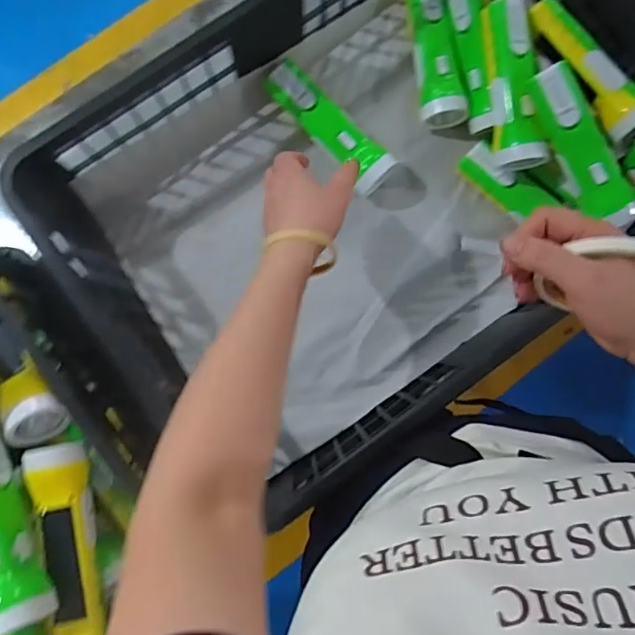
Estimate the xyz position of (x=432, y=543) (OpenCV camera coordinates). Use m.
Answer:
(0.045, 0.089, 0.220)

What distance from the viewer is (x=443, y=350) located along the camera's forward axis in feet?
2.075

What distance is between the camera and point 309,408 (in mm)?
613

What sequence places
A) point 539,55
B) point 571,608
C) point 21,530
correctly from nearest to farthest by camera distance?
point 571,608, point 21,530, point 539,55

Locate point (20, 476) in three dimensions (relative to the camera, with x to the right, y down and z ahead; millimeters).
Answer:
(-260, 139, 494)

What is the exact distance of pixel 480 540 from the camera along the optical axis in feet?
0.722

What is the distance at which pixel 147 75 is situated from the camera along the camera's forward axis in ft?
1.661

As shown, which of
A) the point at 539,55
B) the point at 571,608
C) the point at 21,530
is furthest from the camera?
the point at 539,55

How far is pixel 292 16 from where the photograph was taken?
562 mm

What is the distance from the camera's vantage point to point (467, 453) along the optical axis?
400mm

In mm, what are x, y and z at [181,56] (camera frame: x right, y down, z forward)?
(-125, -240, 507)

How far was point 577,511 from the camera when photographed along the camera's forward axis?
217 millimetres

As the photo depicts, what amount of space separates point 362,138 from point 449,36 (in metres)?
0.169

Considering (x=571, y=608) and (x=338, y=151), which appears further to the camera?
(x=338, y=151)

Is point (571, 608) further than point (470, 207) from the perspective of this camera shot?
No

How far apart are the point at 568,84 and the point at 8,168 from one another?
1.712 ft

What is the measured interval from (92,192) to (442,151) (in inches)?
15.62

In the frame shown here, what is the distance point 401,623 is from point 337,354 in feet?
1.409

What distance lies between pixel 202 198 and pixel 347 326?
0.218 metres

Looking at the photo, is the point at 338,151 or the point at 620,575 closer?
the point at 620,575

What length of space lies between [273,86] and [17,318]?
35.7 centimetres

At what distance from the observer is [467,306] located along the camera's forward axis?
635mm

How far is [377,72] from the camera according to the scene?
643 mm
